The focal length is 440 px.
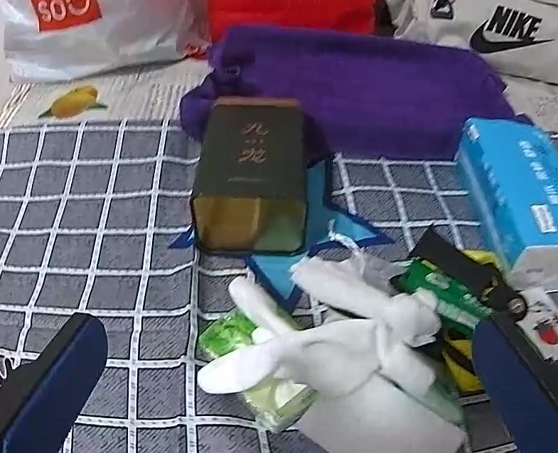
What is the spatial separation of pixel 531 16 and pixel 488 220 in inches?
15.01

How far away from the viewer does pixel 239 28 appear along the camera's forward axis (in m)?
0.52

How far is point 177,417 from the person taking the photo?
0.23 meters

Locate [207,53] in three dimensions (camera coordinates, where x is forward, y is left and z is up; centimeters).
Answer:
(54.2, 9.6, 22.8)

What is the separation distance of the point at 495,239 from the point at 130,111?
38.6cm

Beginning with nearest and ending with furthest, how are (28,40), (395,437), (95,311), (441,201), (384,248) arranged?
1. (395,437)
2. (95,311)
3. (384,248)
4. (441,201)
5. (28,40)

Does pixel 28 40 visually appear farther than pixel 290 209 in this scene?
Yes

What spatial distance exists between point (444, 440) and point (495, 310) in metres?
0.10

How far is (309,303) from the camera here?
11.73 inches

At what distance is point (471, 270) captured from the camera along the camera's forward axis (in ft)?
0.90

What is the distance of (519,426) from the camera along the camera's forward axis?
0.08 meters

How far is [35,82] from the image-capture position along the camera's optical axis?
0.49 meters

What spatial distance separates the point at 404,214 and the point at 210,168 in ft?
0.55

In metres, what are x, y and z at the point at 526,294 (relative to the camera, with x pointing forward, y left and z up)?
(0.299, -0.191, -0.056)

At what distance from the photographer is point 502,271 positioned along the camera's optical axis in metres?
0.30

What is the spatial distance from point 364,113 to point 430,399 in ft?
1.05

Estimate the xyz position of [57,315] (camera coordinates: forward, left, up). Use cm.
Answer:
(27.8, 15.6, -6.5)

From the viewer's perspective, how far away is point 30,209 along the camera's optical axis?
34.6 centimetres

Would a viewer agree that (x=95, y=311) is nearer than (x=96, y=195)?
Yes

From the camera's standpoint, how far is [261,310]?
0.798ft

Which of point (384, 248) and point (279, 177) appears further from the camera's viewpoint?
point (384, 248)

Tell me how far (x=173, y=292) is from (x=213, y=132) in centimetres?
12.4

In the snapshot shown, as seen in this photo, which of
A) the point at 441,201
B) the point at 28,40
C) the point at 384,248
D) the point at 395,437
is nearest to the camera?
the point at 395,437
